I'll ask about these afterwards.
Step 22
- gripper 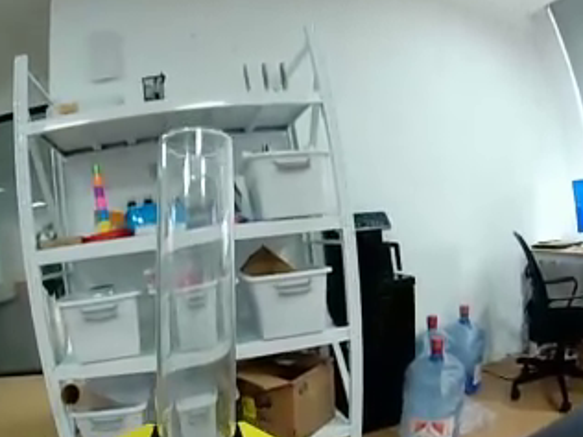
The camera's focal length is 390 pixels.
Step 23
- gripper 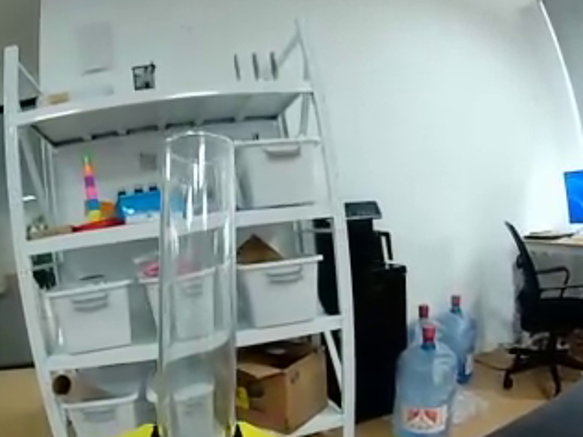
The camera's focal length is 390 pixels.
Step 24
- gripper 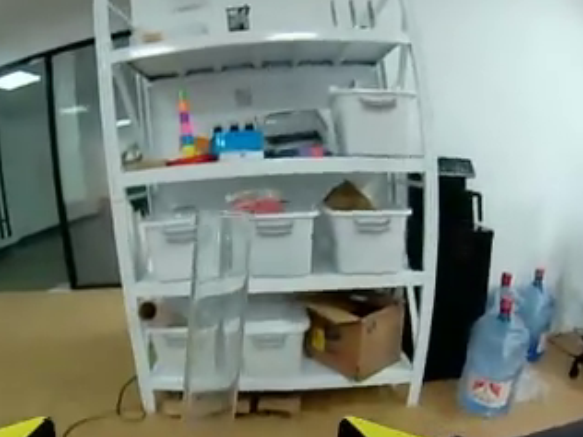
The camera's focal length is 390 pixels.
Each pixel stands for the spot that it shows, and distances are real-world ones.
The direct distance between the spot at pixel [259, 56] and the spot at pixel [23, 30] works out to 265 centimeters.
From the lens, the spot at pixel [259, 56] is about 152 centimeters away.
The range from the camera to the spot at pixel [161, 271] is 134 centimeters.
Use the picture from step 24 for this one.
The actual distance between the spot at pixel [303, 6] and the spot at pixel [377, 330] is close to 150 centimeters.
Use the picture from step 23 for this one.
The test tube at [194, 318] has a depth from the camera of 11 centimeters.
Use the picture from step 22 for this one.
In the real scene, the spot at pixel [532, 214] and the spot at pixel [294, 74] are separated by 179 centimeters, point to point.
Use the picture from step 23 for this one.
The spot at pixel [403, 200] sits 210 centimeters from the camera.
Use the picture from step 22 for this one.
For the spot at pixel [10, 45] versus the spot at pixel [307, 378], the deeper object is the spot at pixel [10, 45].
